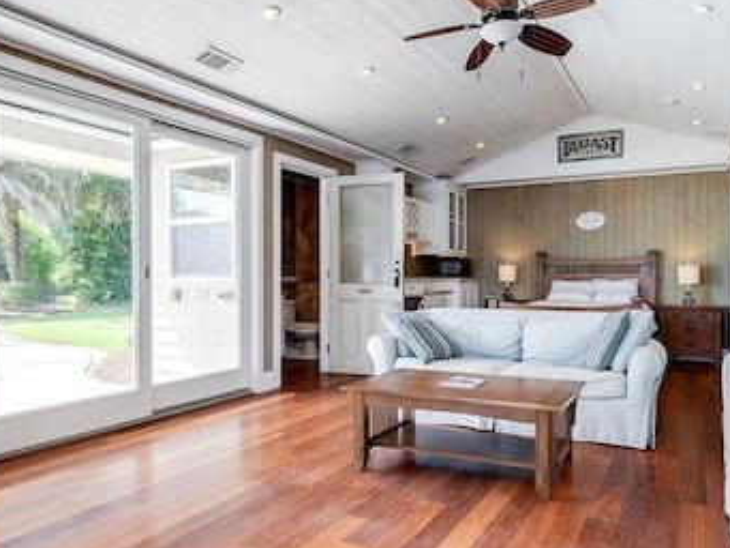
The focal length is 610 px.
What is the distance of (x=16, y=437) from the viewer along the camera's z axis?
3739 mm

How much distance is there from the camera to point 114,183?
14.6ft

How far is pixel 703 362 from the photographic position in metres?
7.20

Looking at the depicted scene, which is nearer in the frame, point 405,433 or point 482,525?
point 482,525

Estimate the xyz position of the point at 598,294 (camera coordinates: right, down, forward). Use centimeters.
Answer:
(305, 27, 772)

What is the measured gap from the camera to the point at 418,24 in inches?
171

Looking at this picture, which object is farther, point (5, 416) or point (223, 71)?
point (223, 71)

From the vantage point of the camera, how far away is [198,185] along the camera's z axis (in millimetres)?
5230

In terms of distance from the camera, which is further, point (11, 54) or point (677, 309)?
point (677, 309)

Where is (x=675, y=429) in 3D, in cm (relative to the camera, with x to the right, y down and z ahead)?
(220, 110, 414)

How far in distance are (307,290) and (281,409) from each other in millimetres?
3442

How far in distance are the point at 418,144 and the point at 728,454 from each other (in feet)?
16.5

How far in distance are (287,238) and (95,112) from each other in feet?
13.7

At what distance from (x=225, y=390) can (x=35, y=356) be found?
1705 millimetres

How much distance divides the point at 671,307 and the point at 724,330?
2.19ft

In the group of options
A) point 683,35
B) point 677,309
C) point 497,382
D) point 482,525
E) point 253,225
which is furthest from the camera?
point 677,309

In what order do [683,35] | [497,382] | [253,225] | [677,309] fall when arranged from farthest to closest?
[677,309], [253,225], [683,35], [497,382]

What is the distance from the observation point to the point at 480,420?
3882 millimetres

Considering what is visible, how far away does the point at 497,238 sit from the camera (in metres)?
8.77

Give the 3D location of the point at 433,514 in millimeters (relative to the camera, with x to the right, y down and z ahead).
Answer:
(312, 1072, 2679)

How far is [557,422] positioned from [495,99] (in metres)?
3.97

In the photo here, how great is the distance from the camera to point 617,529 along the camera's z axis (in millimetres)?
2460

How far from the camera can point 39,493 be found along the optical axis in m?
3.10
